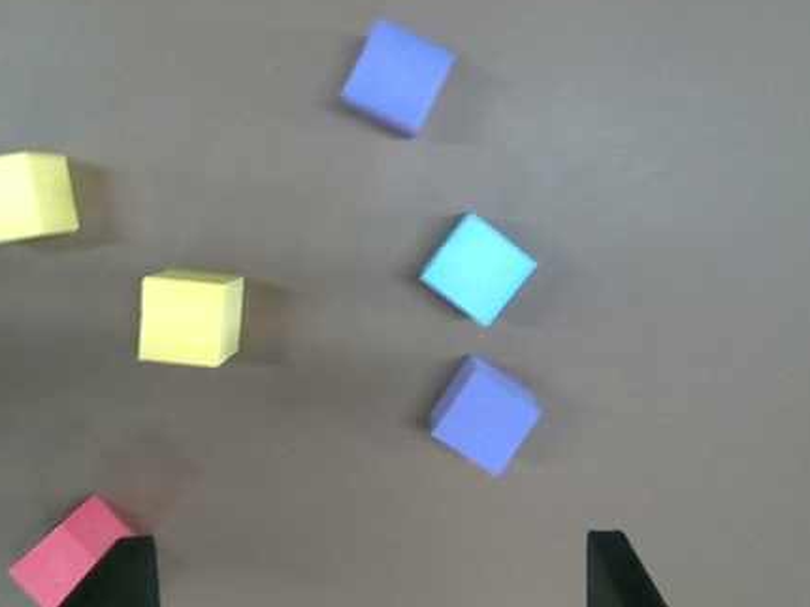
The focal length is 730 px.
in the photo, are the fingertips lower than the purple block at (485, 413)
Yes.
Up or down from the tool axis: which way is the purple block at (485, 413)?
Down.
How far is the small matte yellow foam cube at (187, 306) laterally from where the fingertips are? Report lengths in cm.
15.7 centimeters left.
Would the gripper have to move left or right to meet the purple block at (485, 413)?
Right.
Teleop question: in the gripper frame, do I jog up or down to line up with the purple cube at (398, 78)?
Up.
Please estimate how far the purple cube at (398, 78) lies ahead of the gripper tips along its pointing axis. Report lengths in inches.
14.8 inches.
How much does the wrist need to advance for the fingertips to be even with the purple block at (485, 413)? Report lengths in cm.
37.3 centimeters.
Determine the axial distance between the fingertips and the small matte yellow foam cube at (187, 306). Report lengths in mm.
374 millimeters.
